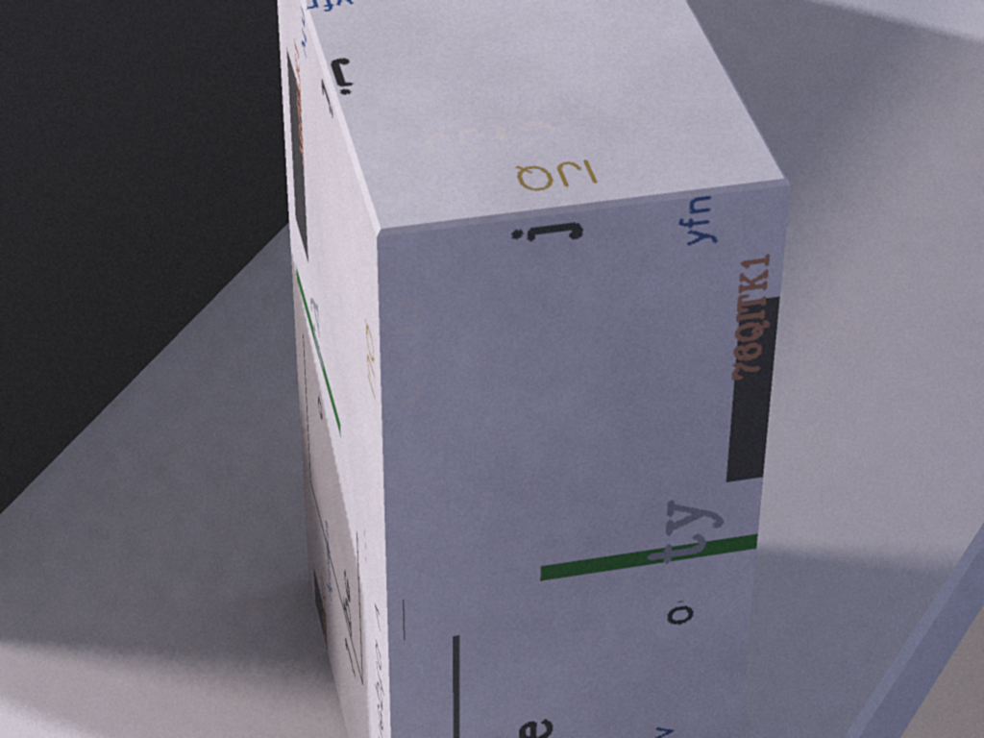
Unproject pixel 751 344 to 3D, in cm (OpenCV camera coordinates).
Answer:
(4.1, -0.4, 40.5)

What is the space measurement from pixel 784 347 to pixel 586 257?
233 millimetres

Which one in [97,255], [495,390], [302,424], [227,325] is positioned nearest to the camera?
[495,390]

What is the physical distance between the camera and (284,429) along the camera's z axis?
0.588 m

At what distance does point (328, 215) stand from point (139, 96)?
14.8 centimetres

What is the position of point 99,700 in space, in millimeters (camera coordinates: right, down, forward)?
(-79, 67, 521)

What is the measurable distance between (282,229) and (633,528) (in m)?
0.246

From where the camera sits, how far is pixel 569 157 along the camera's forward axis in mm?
392

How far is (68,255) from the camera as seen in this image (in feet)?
1.831

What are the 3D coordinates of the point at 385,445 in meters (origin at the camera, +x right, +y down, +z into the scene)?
(-0.017, 0.012, 0.402)

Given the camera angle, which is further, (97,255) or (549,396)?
(97,255)

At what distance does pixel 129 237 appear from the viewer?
580mm

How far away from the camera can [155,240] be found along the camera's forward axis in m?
0.591

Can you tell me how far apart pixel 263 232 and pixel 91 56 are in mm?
105

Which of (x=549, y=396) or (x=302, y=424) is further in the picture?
(x=302, y=424)

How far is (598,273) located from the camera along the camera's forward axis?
0.390m

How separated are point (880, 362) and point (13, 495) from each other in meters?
0.204

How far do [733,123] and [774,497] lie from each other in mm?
185

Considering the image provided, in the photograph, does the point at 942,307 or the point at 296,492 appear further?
the point at 942,307

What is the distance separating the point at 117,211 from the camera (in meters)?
0.572

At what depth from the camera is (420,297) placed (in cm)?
38.5

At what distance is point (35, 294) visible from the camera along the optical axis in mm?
550

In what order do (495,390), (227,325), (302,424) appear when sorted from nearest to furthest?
(495,390)
(302,424)
(227,325)
